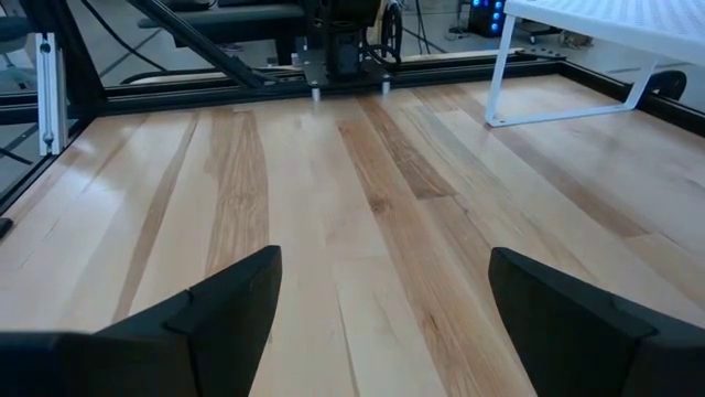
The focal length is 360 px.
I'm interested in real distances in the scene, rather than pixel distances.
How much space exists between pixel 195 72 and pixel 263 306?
620 mm

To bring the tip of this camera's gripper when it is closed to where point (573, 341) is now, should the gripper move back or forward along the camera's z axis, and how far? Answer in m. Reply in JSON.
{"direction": "back", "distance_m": 0.038}

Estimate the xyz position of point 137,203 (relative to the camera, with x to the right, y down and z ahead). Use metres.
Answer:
(-0.197, 0.002, 0.322)

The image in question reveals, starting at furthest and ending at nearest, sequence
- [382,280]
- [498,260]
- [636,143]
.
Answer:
[636,143] > [382,280] > [498,260]

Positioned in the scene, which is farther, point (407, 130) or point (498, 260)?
point (407, 130)

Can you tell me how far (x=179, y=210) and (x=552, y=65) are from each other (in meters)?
0.619

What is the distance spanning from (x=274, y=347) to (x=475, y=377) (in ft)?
0.363

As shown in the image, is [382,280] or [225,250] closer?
[382,280]

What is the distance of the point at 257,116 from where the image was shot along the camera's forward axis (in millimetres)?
484

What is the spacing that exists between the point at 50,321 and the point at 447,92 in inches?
20.70

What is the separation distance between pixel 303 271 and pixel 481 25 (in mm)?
4774

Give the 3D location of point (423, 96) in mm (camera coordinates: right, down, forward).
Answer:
(103, -156, 531)

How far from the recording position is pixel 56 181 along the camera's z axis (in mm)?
356

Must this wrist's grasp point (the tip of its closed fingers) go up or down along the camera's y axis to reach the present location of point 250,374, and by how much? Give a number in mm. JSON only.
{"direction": "down", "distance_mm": 23}

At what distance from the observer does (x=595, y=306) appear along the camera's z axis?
6.8 cm

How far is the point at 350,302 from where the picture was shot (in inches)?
8.98

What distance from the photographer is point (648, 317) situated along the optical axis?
6.4 centimetres

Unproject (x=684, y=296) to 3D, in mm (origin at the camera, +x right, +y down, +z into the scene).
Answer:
(212, 61, 227)

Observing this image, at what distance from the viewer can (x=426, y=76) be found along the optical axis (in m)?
0.570

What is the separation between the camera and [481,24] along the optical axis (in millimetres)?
4219

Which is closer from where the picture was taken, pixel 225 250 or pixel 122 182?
pixel 225 250

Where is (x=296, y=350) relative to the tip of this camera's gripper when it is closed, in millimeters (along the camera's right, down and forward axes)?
(-43, 65, 92)

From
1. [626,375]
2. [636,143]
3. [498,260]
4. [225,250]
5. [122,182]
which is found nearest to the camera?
[626,375]

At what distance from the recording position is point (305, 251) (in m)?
0.267

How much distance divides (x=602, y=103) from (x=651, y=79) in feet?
0.191

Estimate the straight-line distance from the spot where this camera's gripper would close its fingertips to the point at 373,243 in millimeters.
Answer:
165

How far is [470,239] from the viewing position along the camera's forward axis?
0.274 m
